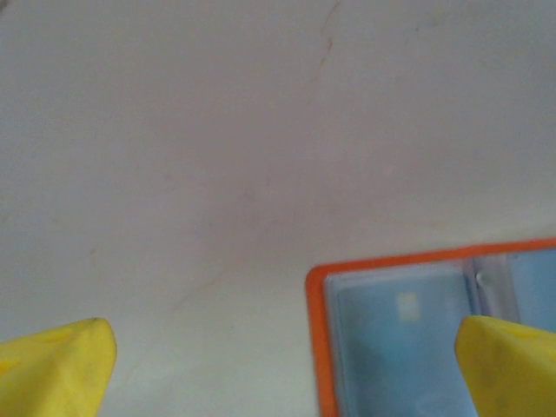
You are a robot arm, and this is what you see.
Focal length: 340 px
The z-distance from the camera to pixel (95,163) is 0.153 m.
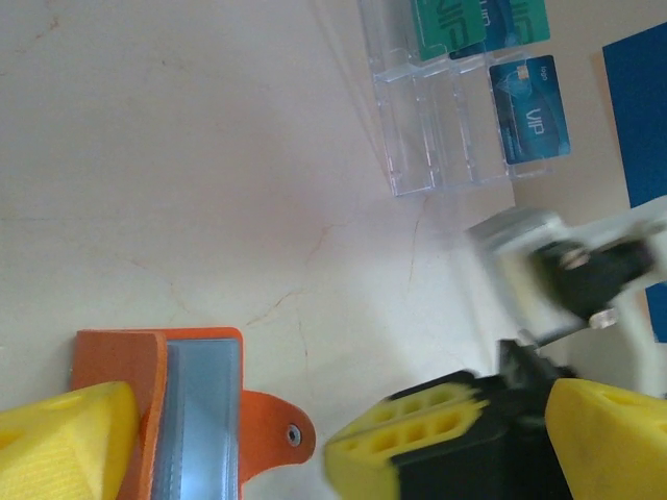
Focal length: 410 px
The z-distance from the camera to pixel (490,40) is 0.332 m.
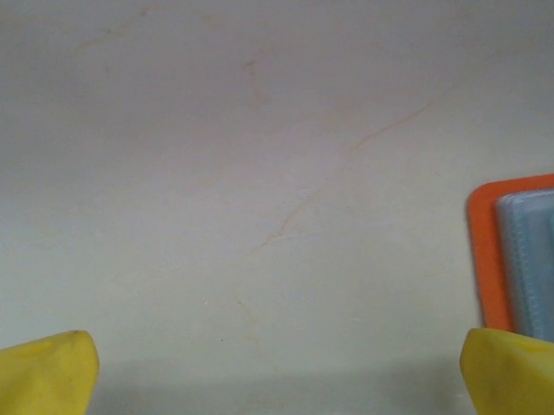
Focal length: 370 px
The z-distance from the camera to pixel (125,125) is 0.123 m.
